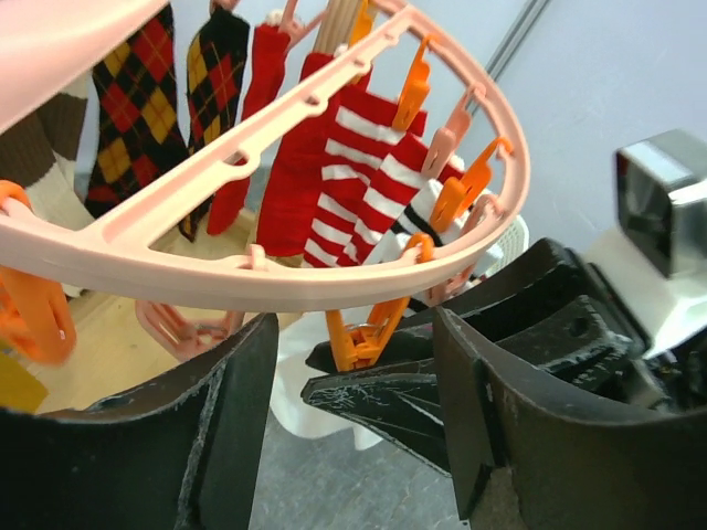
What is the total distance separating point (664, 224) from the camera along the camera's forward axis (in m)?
0.145

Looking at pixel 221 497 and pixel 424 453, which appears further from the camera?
pixel 424 453

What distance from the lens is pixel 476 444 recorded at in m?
0.096

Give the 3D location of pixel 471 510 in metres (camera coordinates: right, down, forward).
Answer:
(0.026, 0.058, 0.101)

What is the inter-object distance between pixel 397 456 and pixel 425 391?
0.415 m

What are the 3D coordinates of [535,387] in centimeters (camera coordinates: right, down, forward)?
(3.4, 2.3, 8.2)

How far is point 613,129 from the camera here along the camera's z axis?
29.54 inches

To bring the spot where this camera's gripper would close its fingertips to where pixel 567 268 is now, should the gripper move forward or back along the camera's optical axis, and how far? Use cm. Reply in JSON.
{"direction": "forward", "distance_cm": 2.5}

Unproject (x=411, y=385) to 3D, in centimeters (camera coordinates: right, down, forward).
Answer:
(2.1, 4.8, 17.5)

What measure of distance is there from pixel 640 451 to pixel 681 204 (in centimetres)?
12.2

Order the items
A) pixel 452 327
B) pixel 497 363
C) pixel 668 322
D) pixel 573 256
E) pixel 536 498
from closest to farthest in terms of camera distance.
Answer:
pixel 536 498
pixel 497 363
pixel 452 327
pixel 668 322
pixel 573 256

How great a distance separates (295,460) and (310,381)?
0.362m

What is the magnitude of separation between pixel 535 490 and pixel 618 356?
97mm

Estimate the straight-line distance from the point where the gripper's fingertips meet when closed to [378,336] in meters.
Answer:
0.035

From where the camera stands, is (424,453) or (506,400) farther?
(424,453)

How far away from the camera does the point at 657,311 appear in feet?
0.505

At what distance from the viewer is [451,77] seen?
34.94 inches

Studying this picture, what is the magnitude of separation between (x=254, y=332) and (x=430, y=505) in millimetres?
500

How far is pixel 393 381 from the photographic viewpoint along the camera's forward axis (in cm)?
17.4

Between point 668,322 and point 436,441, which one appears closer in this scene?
point 668,322

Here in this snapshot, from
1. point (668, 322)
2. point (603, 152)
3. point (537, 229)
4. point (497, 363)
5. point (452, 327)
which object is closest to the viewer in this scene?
point (497, 363)

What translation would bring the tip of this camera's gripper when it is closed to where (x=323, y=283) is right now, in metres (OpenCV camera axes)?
(-0.009, -0.014, -0.023)

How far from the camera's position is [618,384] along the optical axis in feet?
0.494

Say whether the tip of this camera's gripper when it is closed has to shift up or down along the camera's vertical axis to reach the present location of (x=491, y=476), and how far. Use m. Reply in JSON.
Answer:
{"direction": "down", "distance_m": 0.023}

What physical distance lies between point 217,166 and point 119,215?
1.38 inches

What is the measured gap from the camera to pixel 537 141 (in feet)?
2.853

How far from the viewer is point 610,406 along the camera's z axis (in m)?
0.069
